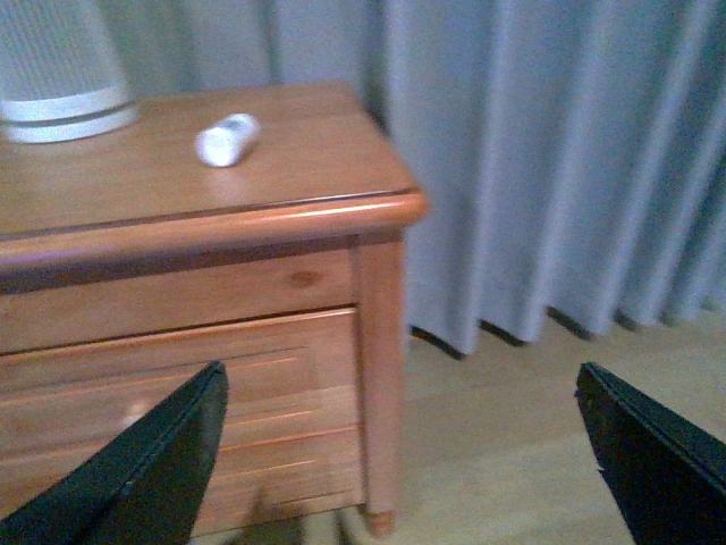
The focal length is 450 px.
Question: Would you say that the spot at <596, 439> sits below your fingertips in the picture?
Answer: yes

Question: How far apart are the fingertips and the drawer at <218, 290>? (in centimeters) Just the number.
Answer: 25.6

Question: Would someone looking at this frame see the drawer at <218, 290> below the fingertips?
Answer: no

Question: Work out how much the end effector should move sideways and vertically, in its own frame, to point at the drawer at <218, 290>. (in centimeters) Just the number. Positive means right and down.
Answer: [-11.5, 10.3]

